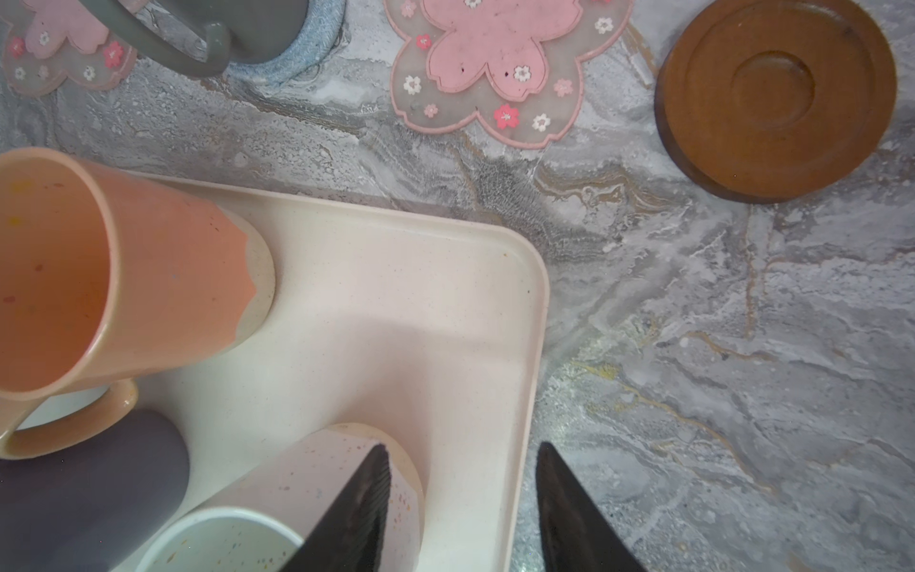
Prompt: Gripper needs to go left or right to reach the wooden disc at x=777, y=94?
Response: Right.

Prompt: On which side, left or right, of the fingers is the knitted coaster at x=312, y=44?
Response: Left.

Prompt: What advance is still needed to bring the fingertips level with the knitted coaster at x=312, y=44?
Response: Approx. 19.4 cm.

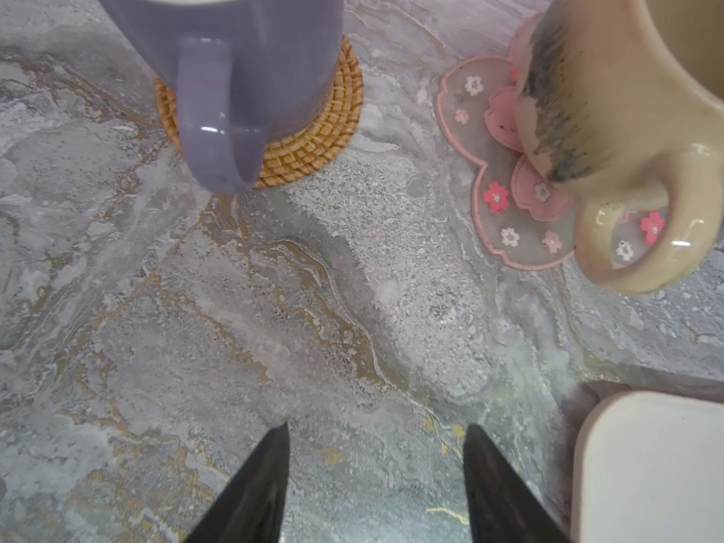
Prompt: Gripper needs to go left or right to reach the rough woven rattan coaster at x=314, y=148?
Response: Left.

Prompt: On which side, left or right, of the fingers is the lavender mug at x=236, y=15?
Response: Left.

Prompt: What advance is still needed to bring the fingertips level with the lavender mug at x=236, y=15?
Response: Approx. 5.3 cm.

